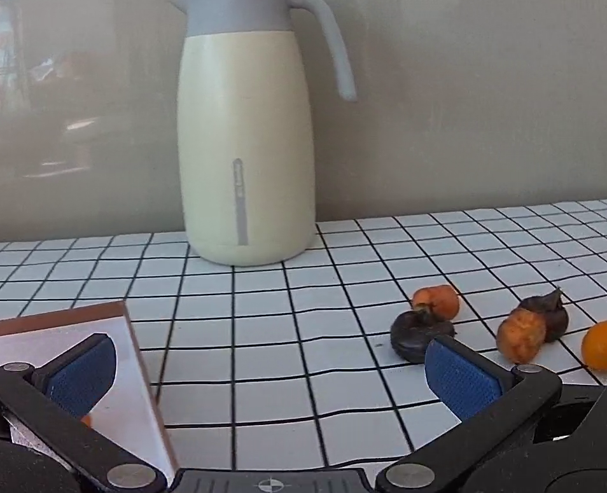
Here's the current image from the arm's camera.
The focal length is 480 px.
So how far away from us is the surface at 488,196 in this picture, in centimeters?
60.6cm.

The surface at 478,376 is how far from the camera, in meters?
0.107m.

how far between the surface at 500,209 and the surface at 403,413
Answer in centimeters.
40.3cm.

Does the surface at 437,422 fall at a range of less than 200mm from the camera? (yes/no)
No.

